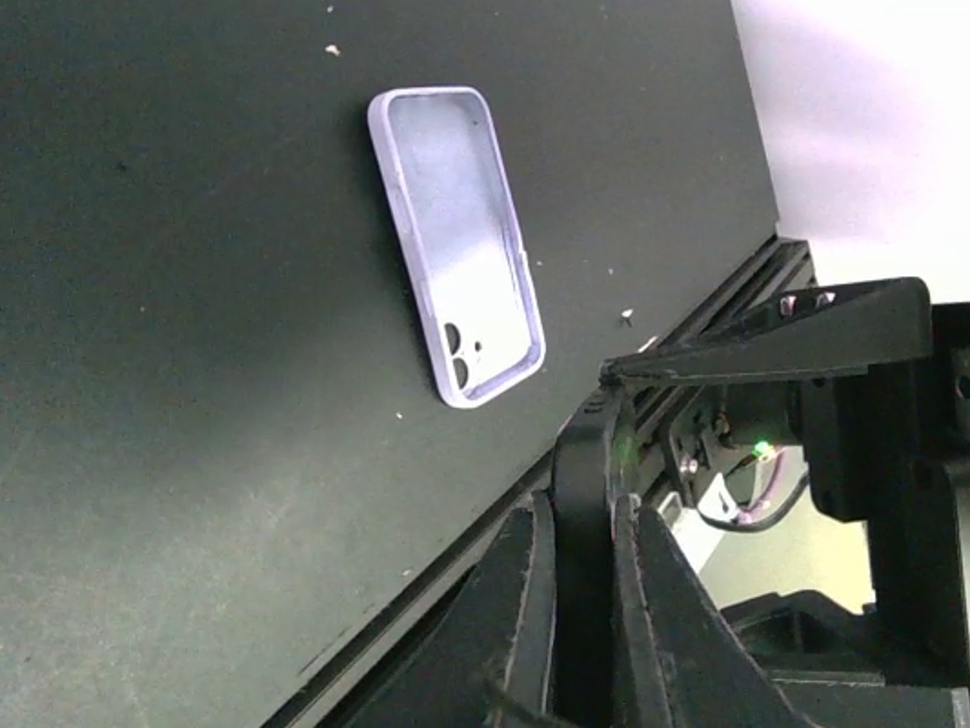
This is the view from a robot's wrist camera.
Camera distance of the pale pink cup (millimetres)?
Not in frame.
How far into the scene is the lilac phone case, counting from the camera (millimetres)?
About 354 mm.
